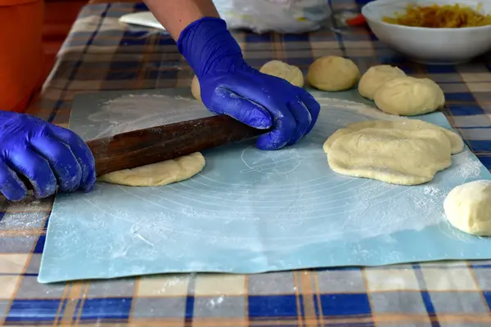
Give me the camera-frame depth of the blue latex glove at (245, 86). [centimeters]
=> About 116.8 cm.
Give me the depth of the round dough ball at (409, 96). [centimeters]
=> About 122.8 cm.
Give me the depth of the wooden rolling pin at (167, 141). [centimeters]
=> About 110.7 cm.
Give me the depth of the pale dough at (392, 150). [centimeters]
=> About 110.2 cm.
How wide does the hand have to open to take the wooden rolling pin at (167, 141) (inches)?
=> About 1.6 in.
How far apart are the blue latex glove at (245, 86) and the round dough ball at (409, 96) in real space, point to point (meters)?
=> About 0.229 m.
